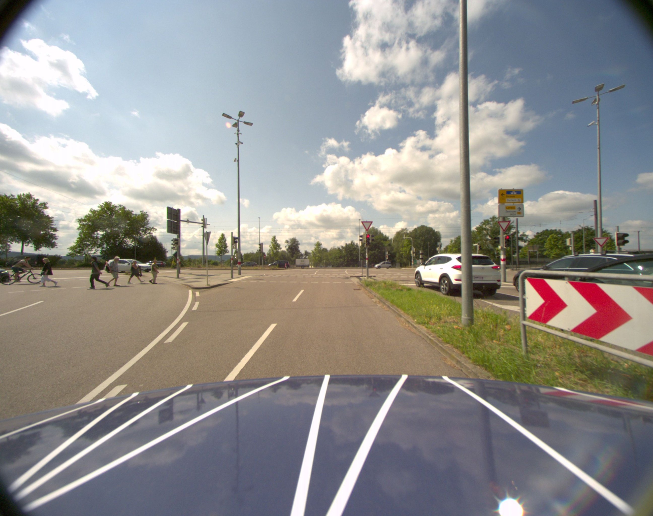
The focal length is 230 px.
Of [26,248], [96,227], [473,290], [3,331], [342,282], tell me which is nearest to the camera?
[3,331]

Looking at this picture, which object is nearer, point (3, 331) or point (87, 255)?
point (3, 331)

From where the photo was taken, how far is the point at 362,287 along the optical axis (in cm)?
1031

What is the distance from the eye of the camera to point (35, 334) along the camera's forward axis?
5281 millimetres

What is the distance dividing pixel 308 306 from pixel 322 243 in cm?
5131

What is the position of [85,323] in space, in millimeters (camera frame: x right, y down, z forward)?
(-6615, 1714, 6271)

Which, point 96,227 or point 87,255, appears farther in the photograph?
point 87,255

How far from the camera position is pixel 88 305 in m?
8.62

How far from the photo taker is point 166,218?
2067 cm

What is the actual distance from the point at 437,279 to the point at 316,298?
16.6ft

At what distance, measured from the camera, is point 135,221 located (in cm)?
5218

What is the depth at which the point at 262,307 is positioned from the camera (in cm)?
812

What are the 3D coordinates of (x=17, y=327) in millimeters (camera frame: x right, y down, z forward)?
(-8038, 1729, 5945)

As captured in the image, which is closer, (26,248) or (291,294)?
(291,294)

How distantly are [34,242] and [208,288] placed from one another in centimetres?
7249

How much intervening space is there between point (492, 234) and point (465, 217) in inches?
3316

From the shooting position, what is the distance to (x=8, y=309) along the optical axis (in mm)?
8072

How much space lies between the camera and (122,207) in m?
50.5

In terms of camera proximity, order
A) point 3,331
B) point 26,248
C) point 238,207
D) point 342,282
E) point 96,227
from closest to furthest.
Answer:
point 3,331, point 342,282, point 238,207, point 96,227, point 26,248

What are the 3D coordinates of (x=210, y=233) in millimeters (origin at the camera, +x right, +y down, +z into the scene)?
(-6476, -1483, 12666)

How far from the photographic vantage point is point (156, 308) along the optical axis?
313 inches

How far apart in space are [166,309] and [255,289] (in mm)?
4713

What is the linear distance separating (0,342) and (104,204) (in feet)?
208
